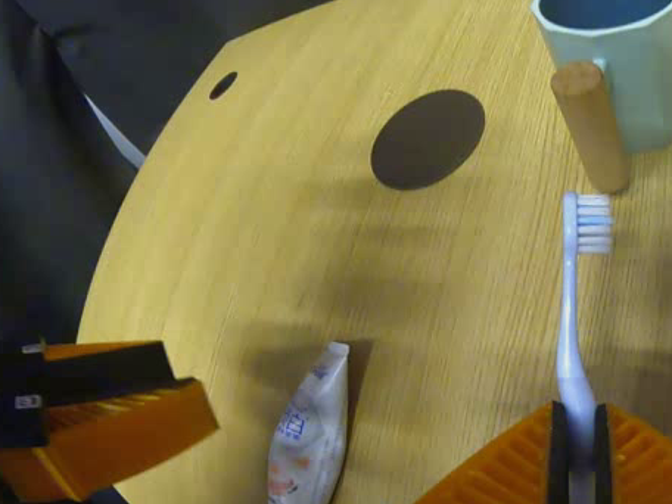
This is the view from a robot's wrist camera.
| more distant of the spot at x=435, y=257 / the spot at x=270, y=95 | spot at x=270, y=95 |
| lens-to-spot at x=304, y=49 distance (inches) | 20.6 |
| the spot at x=501, y=414 distance from viewpoint (inches) | 8.8 |
